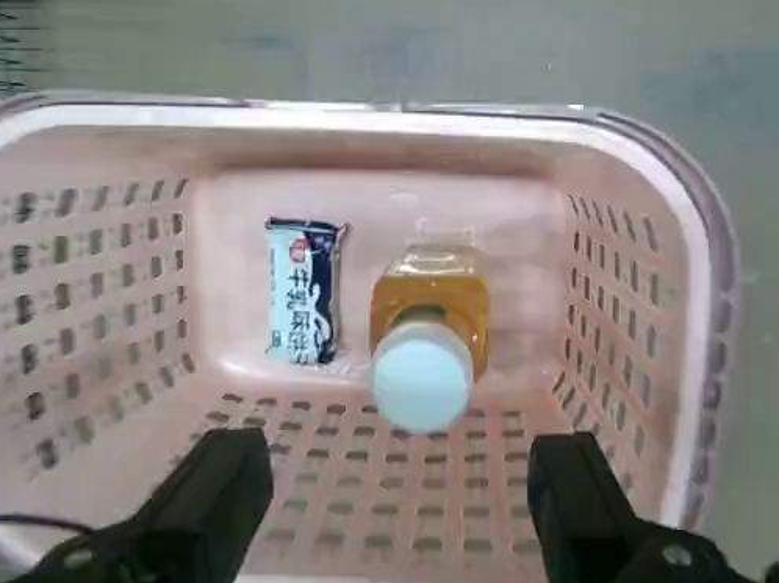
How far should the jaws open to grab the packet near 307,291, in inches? 1.6 inches
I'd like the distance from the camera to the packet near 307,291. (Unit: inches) 14.5 inches
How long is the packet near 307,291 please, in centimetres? 8.9 centimetres
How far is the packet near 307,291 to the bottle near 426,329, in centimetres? 14.9 centimetres
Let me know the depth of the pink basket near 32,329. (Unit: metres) 0.260 metres
